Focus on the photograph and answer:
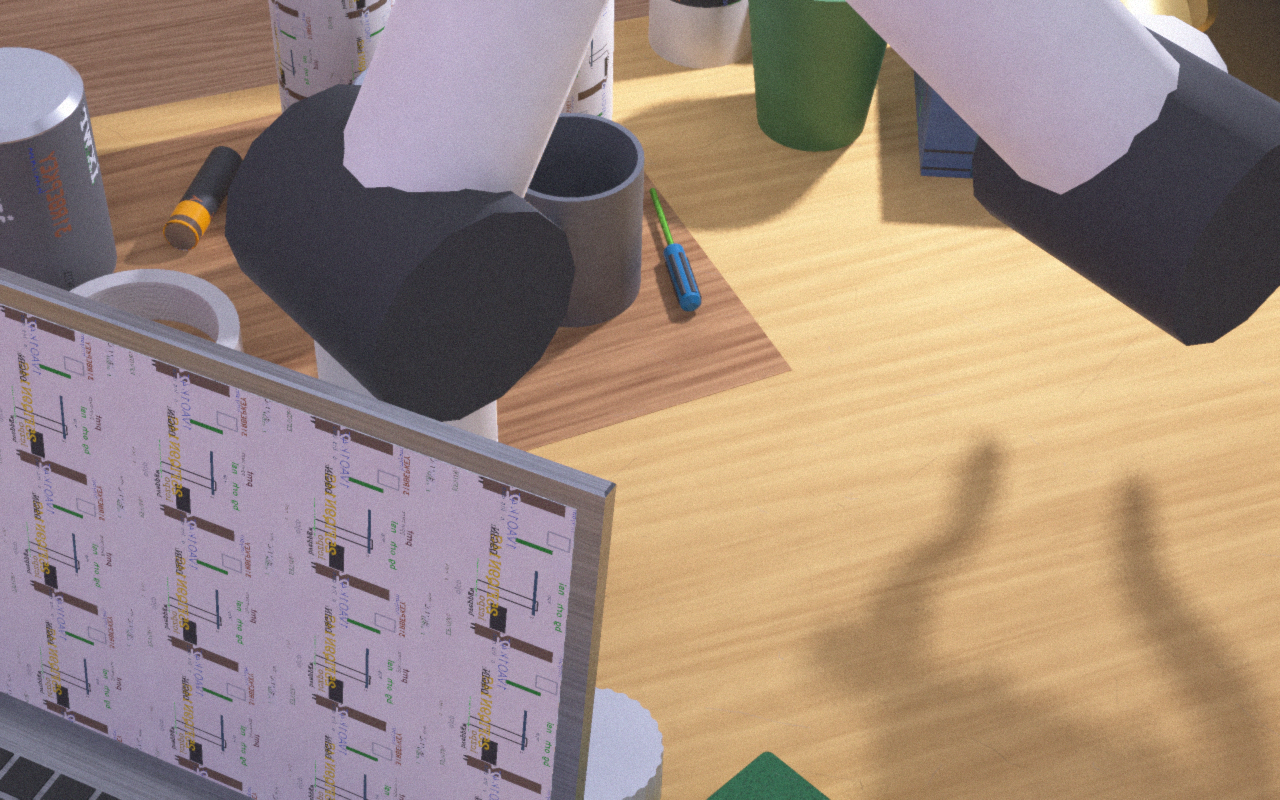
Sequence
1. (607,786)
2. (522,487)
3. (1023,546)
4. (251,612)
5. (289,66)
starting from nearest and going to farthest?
(522,487) → (251,612) → (607,786) → (1023,546) → (289,66)

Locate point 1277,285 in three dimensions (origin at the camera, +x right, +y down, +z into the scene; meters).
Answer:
(0.233, -0.042, 0.749)

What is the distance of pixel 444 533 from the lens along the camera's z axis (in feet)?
2.150

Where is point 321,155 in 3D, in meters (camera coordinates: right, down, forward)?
(-0.111, -0.085, 0.715)

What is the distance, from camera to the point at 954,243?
105.0cm

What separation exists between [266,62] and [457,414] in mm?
1795

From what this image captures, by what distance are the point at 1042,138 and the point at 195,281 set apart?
1.461 feet

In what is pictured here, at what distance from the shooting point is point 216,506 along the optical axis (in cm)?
69.5

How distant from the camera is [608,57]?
1.053 meters

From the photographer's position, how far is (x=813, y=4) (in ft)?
3.367

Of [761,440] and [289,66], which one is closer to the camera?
[761,440]

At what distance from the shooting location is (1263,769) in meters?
0.815

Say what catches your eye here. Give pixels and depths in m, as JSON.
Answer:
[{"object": "screwdriver", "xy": [677, 265], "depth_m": 1.015}]

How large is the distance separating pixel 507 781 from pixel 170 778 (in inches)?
6.21

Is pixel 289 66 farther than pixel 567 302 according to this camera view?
Yes

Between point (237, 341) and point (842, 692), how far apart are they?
12.78 inches

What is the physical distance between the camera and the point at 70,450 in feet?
2.335

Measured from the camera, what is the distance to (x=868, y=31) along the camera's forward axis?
41.20 inches
